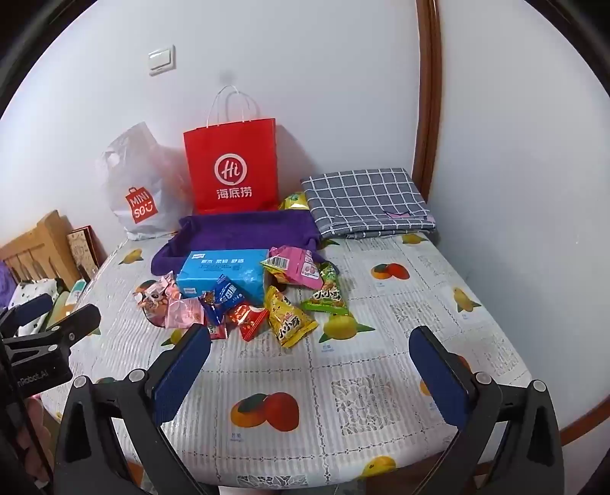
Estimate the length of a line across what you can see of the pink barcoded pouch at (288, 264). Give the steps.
Physical size ≈ 8.7 cm
Endpoints: (265, 259), (319, 271)
Apparent size = sqrt((319 - 265)^2 + (271 - 259)^2) = 55 px
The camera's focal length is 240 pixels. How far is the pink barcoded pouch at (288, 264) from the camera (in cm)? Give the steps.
Distance from the camera = focal length * physical size / apparent size = 240 * 8.7 / 55 = 38.0 cm
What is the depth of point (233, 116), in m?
0.547
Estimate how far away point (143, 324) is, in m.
0.329
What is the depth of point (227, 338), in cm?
32.4
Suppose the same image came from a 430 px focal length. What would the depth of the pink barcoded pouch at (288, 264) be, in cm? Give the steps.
Distance from the camera = focal length * physical size / apparent size = 430 * 8.7 / 55 = 68.0 cm
